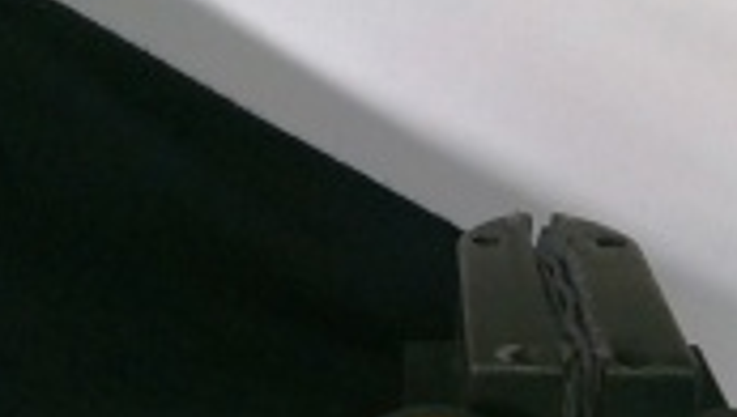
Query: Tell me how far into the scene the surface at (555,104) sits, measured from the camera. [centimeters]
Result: 22.7 cm
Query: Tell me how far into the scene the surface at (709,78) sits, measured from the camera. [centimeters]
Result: 22.1 cm
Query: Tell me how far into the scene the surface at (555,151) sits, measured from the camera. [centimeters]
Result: 22.2 cm
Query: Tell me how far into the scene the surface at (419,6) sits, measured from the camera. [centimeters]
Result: 24.7 cm
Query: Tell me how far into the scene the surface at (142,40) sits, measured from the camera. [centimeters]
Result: 26.1 cm
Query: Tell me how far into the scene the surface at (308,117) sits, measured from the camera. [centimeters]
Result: 24.0 cm
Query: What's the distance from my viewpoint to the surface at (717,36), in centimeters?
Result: 22.5 cm
